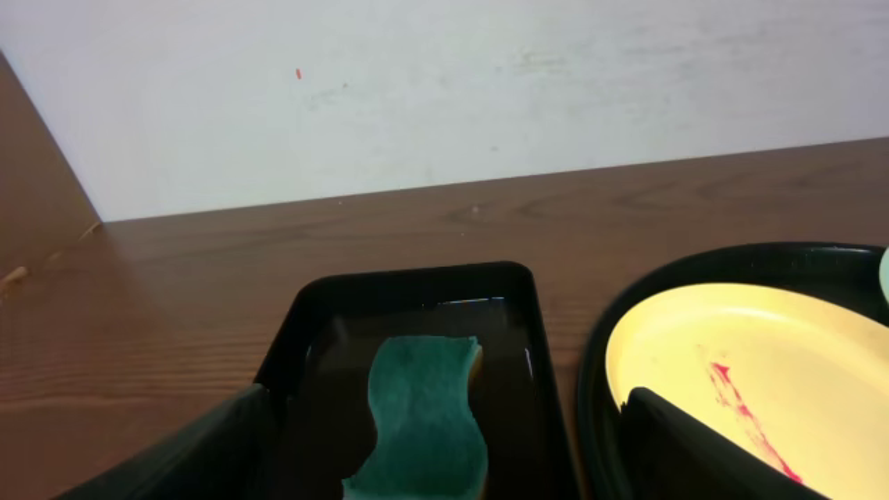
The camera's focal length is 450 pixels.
To center the gripper's aim on the sponge, which vertical direction in the camera picture?
(1) up
(2) down
(2) down
How far away from the viewer does the sponge sit?
(1) 12 centimeters
(2) 6 centimeters
(3) 3 centimeters
(4) 23 centimeters
(4) 23 centimeters
How much approach distance remains between the fingertips and the yellow plate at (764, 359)?
(1) 16 centimeters
(2) 30 centimeters
(3) 8 centimeters
(1) 16 centimeters
Left or right: which way must the jaws travel to line up with the rectangular tray at (461, 300)?
(1) left
(2) right
(2) right
gripper has to go right for the yellow plate?
(1) No
(2) Yes
(2) Yes
How far should the hand move laterally to line up with the sponge? (in centimeters) Roughly is fine.
1 centimeter to the left
Moving forward 46 centimeters along where it's aimed, does the hand stay short of the rectangular tray at (461, 300)?
(1) No
(2) Yes
(1) No
